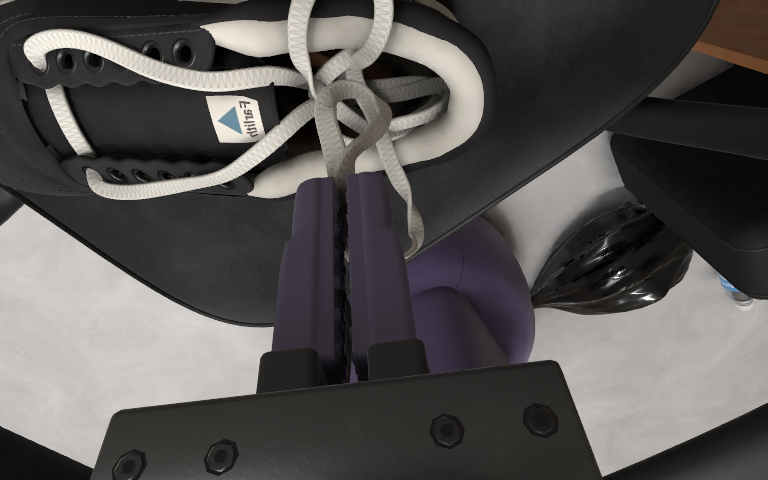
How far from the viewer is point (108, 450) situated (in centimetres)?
6.6

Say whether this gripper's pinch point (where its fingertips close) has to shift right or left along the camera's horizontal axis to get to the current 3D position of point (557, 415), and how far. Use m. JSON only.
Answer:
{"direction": "right", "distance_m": 0.035}

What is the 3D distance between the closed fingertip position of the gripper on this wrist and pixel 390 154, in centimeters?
7.2

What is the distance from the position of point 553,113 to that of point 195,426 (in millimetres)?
273

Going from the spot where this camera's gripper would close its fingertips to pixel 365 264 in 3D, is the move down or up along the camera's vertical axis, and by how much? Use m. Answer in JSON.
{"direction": "down", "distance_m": 0.017}

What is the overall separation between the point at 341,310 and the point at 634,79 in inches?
10.35

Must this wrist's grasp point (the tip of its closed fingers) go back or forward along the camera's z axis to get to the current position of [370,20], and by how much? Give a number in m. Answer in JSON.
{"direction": "forward", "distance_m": 0.042}

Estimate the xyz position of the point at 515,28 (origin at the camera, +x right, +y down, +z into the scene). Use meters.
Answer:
(0.072, -0.116, 0.252)

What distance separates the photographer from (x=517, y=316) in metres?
0.728

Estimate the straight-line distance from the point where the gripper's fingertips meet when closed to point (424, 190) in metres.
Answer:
0.182

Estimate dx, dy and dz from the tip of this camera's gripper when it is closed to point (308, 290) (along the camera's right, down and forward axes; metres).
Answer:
(-0.005, 0.022, -0.034)

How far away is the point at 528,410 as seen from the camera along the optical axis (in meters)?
0.064

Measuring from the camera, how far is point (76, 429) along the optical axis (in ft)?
3.696

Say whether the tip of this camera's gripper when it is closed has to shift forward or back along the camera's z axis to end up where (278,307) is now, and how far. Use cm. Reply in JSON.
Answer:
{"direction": "back", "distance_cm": 3.6}

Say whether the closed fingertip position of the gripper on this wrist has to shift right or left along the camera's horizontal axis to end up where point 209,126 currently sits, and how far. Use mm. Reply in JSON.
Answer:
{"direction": "left", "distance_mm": 61}

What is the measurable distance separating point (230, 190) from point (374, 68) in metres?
0.092

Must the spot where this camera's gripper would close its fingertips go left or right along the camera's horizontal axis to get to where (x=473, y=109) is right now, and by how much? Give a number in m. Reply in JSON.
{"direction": "right", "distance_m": 0.045}

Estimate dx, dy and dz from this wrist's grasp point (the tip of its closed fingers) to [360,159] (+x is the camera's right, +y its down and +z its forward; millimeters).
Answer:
(1, -23, 72)

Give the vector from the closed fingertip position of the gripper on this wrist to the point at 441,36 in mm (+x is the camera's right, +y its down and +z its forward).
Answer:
(32, -62, 39)

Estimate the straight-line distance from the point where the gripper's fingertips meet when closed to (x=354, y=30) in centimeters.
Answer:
7.9
